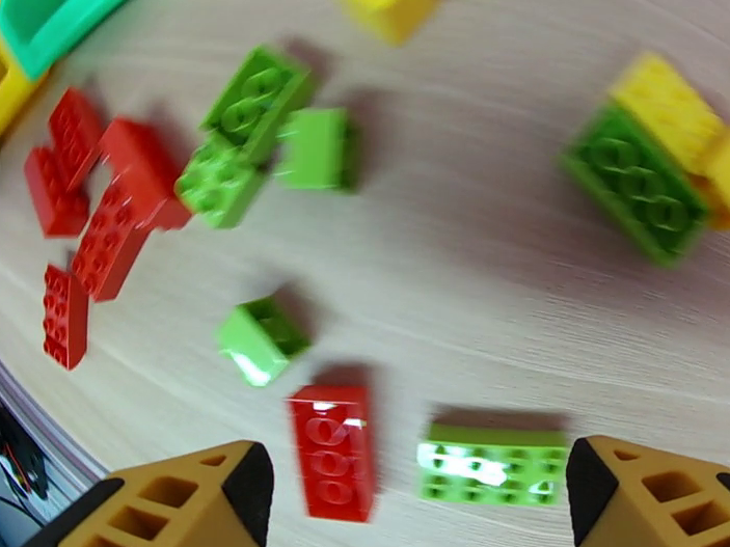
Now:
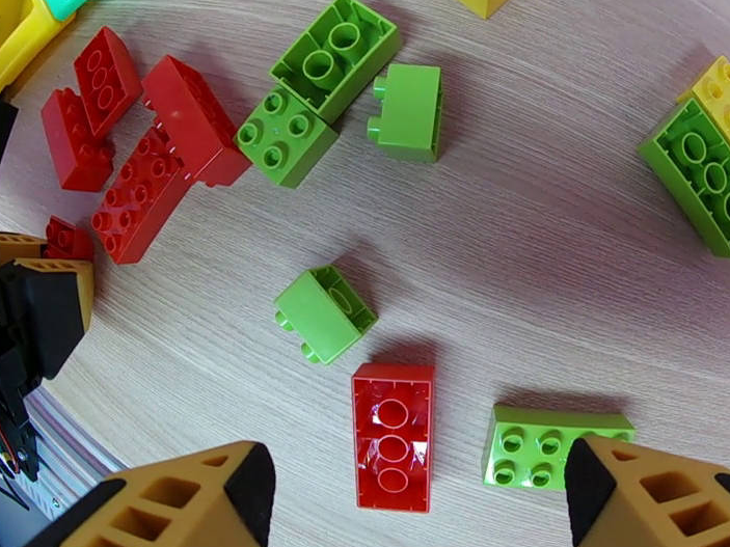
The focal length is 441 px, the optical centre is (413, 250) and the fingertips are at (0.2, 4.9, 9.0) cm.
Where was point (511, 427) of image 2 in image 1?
[437, 445]
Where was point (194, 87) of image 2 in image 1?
[142, 143]
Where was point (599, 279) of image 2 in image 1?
[526, 298]
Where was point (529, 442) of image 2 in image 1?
[456, 460]
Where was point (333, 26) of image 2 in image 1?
[248, 78]
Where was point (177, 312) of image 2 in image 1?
[148, 343]
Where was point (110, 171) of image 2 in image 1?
[85, 219]
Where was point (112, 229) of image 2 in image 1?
[88, 272]
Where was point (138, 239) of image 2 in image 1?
[110, 280]
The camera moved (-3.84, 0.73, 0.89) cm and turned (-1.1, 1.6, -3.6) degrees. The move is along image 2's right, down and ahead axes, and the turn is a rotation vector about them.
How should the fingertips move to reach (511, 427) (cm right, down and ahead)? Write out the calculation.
Match in image 1: (437, 445)
Lens distortion: too large to triangulate
Depth ≈ 16.2 cm
Right of the camera ≈ 3.9 cm
Down from the camera ≈ 7.1 cm
From the fingertips = (right, down, depth) − fingertips = (3.9, 7.1, 16.2) − (0.2, 4.9, 9.0) = (3.7, 2.2, 7.2) cm
Between the fingers? no
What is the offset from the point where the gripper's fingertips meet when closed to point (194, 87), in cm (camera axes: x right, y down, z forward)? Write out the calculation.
Match in image 1: (142, 143)
Lens distortion: too large to triangulate
Depth ≈ 17.3 cm
Right of the camera ≈ -10.2 cm
Down from the camera ≈ -7.5 cm
From the fingertips = (right, down, depth) − fingertips = (-10.2, -7.5, 17.3) − (0.2, 4.9, 9.0) = (-10.4, -12.4, 8.3) cm
Between the fingers? no
